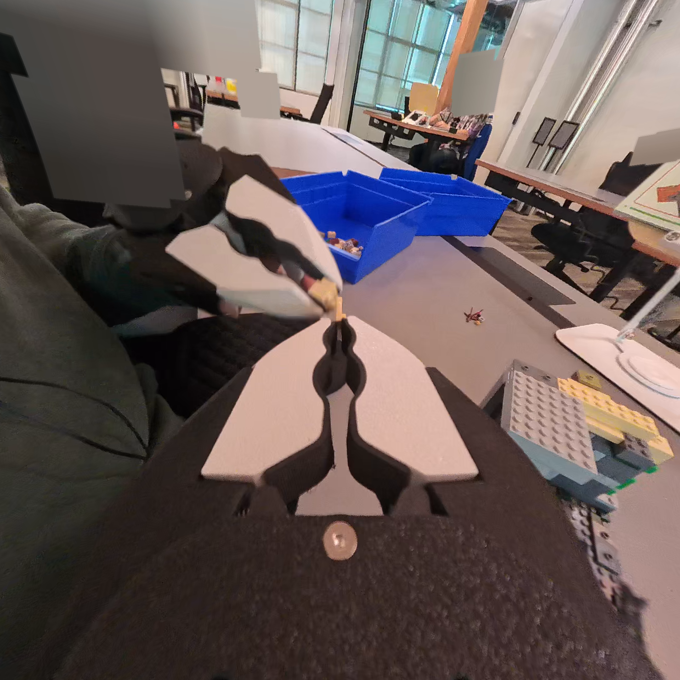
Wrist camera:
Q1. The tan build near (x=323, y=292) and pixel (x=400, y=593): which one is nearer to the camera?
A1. pixel (x=400, y=593)

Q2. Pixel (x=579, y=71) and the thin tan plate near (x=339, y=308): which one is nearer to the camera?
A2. the thin tan plate near (x=339, y=308)

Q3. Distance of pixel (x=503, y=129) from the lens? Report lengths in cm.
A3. 455.7 cm

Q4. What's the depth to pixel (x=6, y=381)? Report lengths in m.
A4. 0.135 m

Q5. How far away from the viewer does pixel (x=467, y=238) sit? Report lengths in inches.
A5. 30.2 in

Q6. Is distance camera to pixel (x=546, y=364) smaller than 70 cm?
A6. yes

